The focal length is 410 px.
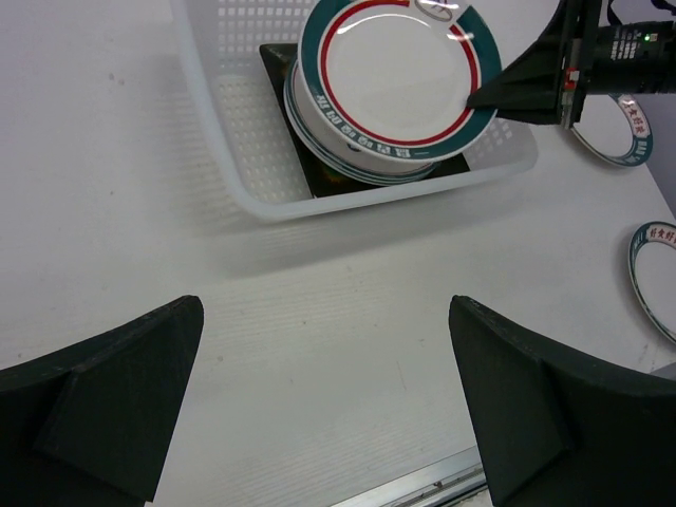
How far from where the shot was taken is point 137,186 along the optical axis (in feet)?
1.29

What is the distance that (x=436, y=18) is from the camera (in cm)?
40.3

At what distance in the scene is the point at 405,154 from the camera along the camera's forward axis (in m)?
0.37

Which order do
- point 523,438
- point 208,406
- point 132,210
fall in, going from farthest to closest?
1. point 132,210
2. point 208,406
3. point 523,438

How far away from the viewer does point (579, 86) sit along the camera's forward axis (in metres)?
0.33

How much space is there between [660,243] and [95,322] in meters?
0.75

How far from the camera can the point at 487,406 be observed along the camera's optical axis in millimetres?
112

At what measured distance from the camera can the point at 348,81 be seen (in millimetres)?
380

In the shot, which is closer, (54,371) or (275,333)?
(54,371)

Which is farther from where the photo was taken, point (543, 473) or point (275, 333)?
point (275, 333)

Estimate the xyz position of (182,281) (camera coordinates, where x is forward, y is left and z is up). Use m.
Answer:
(0.378, 0.146, -0.020)

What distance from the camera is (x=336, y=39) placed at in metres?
0.38

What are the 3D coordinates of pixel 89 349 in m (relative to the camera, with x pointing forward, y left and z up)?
(0.094, 0.058, -0.021)

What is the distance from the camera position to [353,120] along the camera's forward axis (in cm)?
37.1

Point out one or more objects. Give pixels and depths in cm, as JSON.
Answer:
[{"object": "bin", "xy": [227, 158], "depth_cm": 32.4}]

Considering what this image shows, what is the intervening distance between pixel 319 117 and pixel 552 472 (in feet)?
1.13

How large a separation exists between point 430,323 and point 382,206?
143 mm

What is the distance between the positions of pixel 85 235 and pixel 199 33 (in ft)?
0.73
